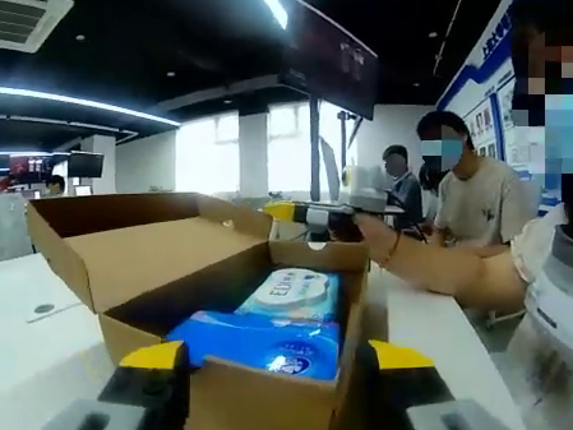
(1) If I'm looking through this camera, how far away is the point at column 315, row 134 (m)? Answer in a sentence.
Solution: The point at column 315, row 134 sits 0.986 metres from the camera.
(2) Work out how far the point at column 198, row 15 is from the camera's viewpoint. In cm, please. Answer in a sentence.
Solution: The z-distance from the camera to the point at column 198, row 15 is 209.6 centimetres.
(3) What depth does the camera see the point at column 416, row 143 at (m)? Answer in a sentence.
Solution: The depth of the point at column 416, row 143 is 4.025 metres.
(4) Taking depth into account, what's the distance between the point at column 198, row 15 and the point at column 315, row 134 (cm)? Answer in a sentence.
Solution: distance from the point at column 198, row 15 to the point at column 315, row 134 is roughly 230.5 centimetres
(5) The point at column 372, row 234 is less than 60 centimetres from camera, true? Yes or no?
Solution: Yes.
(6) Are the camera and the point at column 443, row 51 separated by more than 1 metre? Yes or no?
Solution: Yes.
